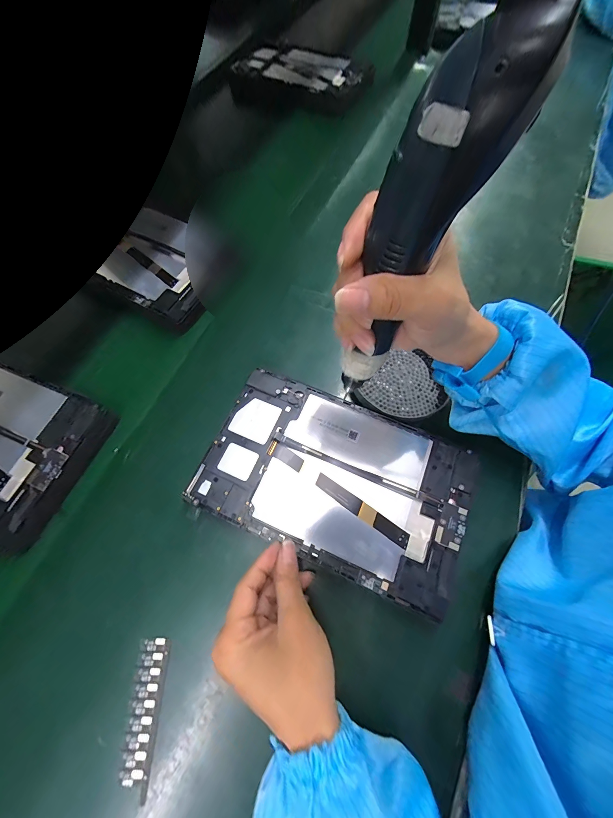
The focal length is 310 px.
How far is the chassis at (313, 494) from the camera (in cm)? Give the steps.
Edges: (213, 440), (463, 541)
Real size ≈ 25.4 cm
Apparent size = √((463 − 213)² + (541 − 440)²) = 270 px
Depth = focal length × real size / apparent size = 310 × 25.4 / 270 = 29.2 cm
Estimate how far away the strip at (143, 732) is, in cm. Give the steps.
Edges: (164, 637), (139, 805)
Real size ≈ 13.3 cm
Apparent size = √((164 − 139)² + (805 − 637)²) = 170 px
Depth = focal length × real size / apparent size = 310 × 13.3 / 170 = 24.3 cm
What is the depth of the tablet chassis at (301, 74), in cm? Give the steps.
Edges: (230, 67), (372, 79)
Real size ≈ 26.9 cm
Apparent size = √((372 − 230)² + (79 − 67)²) = 143 px
Depth = focal length × real size / apparent size = 310 × 26.9 / 143 = 58.3 cm
